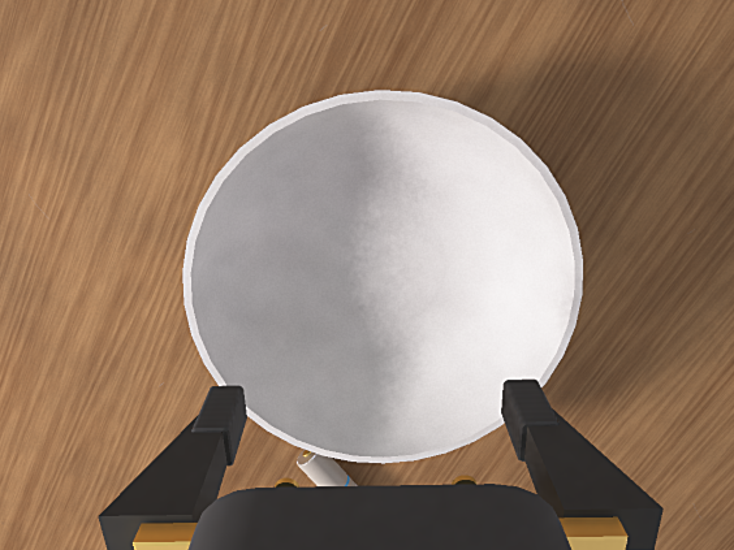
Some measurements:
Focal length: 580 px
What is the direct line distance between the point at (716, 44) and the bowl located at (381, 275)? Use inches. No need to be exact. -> about 6 in
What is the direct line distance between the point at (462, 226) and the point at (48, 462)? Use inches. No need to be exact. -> about 9 in
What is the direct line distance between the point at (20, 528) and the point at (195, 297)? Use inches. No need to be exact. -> about 8 in
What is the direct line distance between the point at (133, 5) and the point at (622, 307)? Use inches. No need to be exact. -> about 9 in
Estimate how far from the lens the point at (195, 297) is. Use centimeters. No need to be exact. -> about 22 cm
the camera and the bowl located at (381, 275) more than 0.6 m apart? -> no
